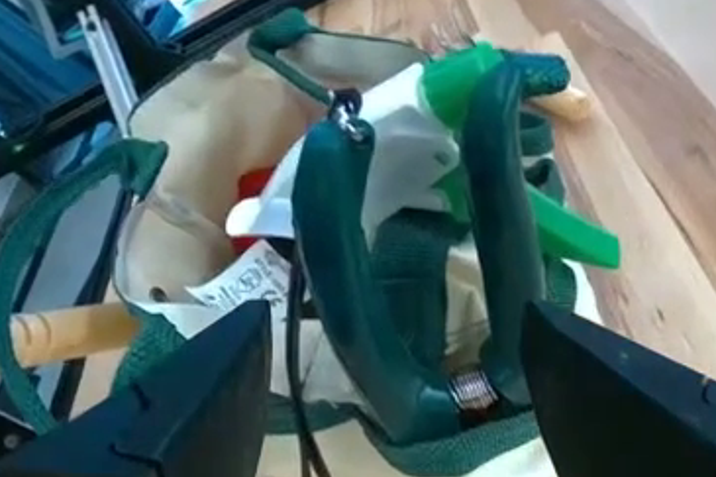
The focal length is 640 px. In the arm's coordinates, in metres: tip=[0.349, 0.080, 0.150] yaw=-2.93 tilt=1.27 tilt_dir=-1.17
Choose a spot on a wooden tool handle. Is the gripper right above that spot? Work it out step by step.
Wooden tool handle: pixel (57, 334)
Going straight down, the gripper lands: below the image
Error right in the image ~ -0.123 m
Error up in the image ~ 0.053 m
Image right, in the arm's axes = (cos(yaw), sin(yaw)) = (cos(-2.93), sin(-2.93)) = (-0.978, -0.210)
Image up, in the arm's axes = (-sin(yaw), cos(yaw)) = (0.210, -0.978)
Move = error right * image right + error up * image up = -0.123 * (-0.978, -0.210) + 0.053 * (0.210, -0.978) = (0.131, -0.026) m
Target = tip + move = (0.349, 0.080) + (0.131, -0.026) = (0.480, 0.054) m
Length of the move = sqrt(0.131**2 + (-0.026)**2) = 0.134 m
Lined up (within 0.02 m)? 0.134 >= 0.02, so no
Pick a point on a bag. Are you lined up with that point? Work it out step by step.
Bag: pixel (220, 124)
Going straight down, the gripper lands: below the image
Error right in the image ~ -0.094 m
Error up in the image ~ 0.172 m
Image right, in the arm's axes = (cos(yaw), sin(yaw)) = (cos(-2.93), sin(-2.93)) = (-0.978, -0.210)
Image up, in the arm's axes = (-sin(yaw), cos(yaw)) = (0.210, -0.978)
Move = error right * image right + error up * image up = -0.094 * (-0.978, -0.210) + 0.172 * (0.210, -0.978) = (0.128, -0.148) m
Target = tip + move = (0.349, 0.080) + (0.128, -0.148) = (0.477, -0.068) m
Length of the move = sqrt(0.128**2 + (-0.148)**2) = 0.196 m
Lined up (within 0.02 m)? 0.196 >= 0.02, so no
